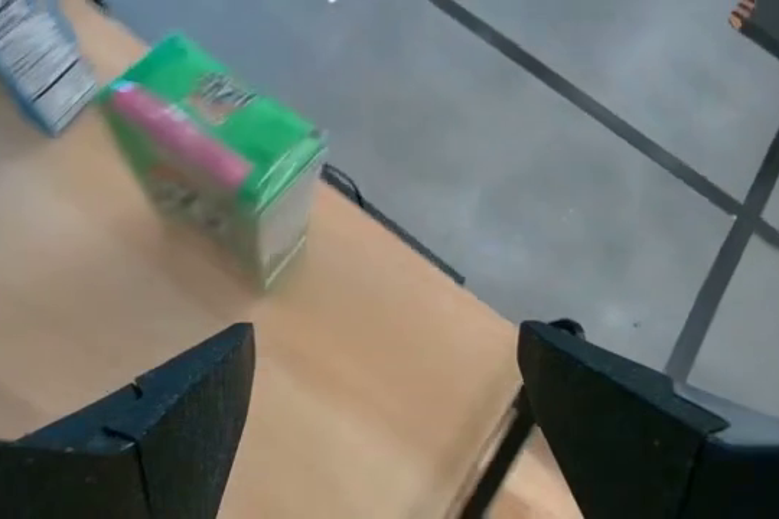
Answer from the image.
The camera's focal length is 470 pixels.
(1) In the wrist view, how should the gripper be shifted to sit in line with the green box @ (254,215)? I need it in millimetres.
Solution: You'd go 43 millimetres to the left and 13 millimetres up.
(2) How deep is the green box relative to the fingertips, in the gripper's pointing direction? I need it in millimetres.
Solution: About 61 millimetres along the axis.
